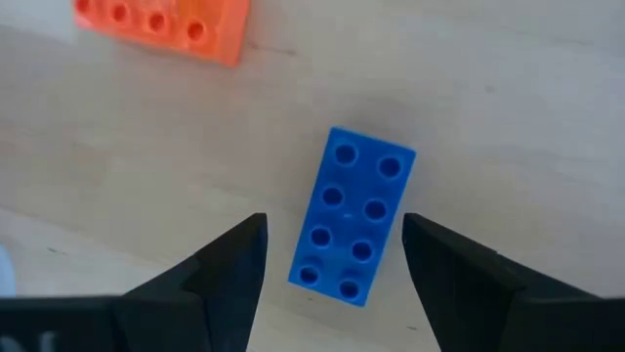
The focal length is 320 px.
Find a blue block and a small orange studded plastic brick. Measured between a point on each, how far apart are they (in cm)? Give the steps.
Blue block: pixel (365, 166), depth ≈ 11.4 cm
Small orange studded plastic brick: pixel (196, 27), depth ≈ 12.5 cm
Difference in the image plane ≈ 8.6 cm
Depth difference = 12.5 - 11.4 = 1.1 cm
Straight-line distance = √(difference in the image plane² + depth difference²) = √(8.6² + 1.1²) = 8.7 cm
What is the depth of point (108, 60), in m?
0.151
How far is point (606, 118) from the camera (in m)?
0.115
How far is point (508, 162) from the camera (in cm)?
12.3
